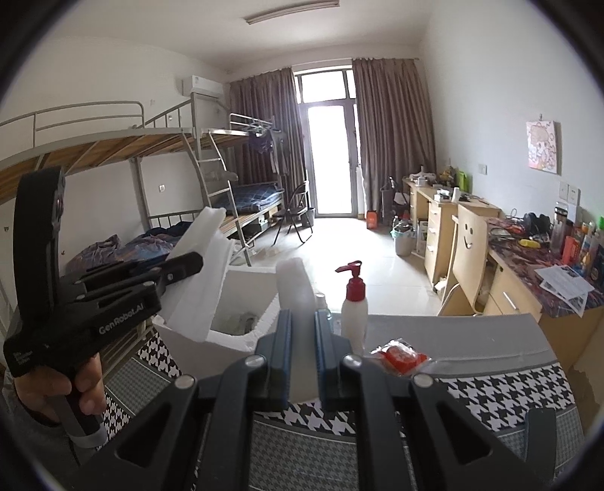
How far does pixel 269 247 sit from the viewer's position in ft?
9.91

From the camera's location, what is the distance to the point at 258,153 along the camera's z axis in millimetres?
3682

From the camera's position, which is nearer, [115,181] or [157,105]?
[115,181]

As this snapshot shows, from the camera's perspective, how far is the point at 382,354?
362 millimetres

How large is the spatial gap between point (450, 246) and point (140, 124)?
3441mm

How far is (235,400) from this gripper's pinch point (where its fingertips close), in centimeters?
7.5

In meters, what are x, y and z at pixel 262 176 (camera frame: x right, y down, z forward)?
(-0.689, -1.404, 3.824)

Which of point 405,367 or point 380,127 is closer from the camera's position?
point 405,367

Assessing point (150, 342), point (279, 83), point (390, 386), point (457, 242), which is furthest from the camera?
point (279, 83)

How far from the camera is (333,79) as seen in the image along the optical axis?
9.898 feet

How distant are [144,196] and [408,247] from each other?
304.7 cm

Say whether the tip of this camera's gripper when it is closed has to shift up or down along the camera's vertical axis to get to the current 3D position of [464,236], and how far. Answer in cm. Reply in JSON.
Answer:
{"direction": "up", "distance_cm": 14.3}

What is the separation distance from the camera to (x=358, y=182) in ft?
11.92

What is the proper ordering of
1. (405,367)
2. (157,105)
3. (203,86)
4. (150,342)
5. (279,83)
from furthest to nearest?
(279,83) > (203,86) > (157,105) > (150,342) > (405,367)

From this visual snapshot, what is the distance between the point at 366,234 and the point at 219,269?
3.07 metres

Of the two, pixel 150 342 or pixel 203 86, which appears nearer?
pixel 150 342

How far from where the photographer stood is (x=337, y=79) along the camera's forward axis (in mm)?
2999

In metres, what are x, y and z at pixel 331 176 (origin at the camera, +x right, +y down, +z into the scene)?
(0.493, -1.358, 3.737)

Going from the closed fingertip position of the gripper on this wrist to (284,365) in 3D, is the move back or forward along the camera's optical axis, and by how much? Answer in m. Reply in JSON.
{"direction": "back", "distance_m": 0.050}

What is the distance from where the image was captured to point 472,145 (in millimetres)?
1633

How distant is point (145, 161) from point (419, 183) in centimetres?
319.1

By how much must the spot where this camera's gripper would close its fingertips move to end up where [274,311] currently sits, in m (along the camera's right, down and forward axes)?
(-0.035, 0.029, 0.147)

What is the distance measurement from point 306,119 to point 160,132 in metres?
2.75

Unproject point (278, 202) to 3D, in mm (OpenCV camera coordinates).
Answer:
(-376, -873, 3597)

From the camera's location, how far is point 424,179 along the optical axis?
225.0 centimetres

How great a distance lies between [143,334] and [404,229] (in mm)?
2677

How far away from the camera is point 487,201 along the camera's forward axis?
1513 mm
